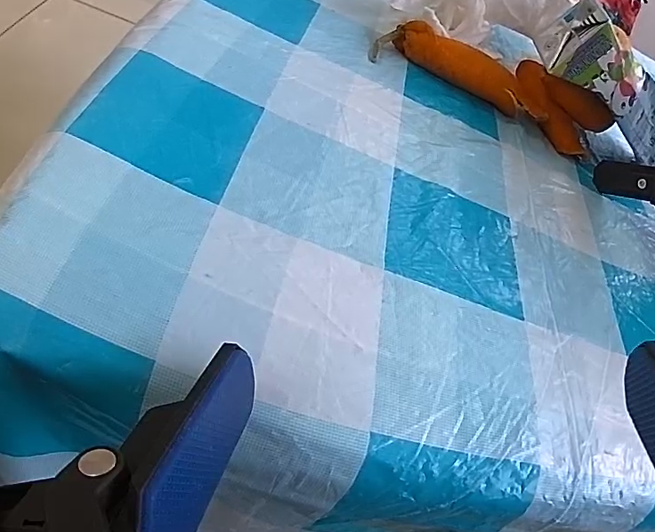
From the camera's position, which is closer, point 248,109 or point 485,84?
point 248,109

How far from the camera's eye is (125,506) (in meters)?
0.074

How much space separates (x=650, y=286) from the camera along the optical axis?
0.231 meters

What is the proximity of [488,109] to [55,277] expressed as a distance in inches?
9.05

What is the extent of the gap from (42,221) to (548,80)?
0.826 ft

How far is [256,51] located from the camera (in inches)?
8.70

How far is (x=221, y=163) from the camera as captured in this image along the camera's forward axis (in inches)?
6.84

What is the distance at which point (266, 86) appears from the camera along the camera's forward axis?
20.9 centimetres

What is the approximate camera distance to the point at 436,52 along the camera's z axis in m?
0.263

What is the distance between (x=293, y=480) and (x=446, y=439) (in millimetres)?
42

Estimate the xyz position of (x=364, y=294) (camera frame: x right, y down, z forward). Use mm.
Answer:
(11, 8, 164)

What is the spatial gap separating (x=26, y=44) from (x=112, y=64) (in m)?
0.790

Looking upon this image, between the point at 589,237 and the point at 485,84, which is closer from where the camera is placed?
the point at 589,237

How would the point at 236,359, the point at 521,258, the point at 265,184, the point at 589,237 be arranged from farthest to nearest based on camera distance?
the point at 589,237 > the point at 521,258 > the point at 265,184 > the point at 236,359

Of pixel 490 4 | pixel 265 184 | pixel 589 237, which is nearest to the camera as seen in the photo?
pixel 265 184

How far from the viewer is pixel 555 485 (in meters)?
0.145

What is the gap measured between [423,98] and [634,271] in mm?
134

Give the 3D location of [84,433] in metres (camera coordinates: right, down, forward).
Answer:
(-0.066, 0.045, 0.131)

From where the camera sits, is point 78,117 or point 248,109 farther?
point 248,109

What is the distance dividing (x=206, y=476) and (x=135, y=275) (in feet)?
0.201

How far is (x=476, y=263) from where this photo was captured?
19.3 cm

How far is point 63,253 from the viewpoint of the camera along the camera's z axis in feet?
0.431

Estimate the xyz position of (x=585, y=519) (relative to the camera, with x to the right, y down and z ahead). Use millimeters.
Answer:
(78, 85, 149)
